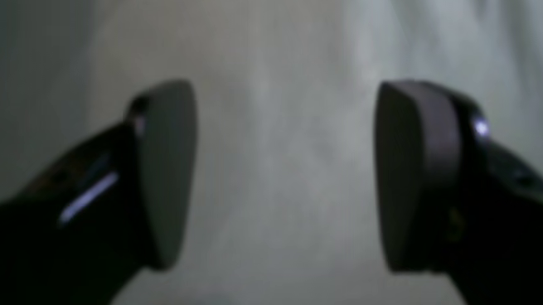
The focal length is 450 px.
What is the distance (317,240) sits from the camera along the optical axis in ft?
0.650

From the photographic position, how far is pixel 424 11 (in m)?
0.227

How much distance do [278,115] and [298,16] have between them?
0.054 metres

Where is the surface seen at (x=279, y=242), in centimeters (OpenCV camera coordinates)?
(0.4, 3.9, 19.8)

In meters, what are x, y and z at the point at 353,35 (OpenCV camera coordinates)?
(0.042, -0.059, 0.224)

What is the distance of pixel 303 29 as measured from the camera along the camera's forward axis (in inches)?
8.84

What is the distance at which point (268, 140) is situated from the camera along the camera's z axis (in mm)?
210

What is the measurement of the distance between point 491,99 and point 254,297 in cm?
14.6

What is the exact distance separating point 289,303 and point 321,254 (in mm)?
24

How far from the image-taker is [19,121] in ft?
0.692

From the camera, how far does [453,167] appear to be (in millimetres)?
82

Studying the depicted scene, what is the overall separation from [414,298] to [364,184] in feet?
0.174

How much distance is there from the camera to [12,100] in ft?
0.702

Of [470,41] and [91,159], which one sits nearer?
[91,159]

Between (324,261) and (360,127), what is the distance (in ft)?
0.210

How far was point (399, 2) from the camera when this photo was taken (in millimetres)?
229

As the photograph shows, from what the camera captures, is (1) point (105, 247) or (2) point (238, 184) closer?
(1) point (105, 247)

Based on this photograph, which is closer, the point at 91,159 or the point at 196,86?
the point at 91,159

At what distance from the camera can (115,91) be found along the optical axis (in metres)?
0.216

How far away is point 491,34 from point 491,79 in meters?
0.025

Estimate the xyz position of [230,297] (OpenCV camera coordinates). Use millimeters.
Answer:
(-17, 60, 192)
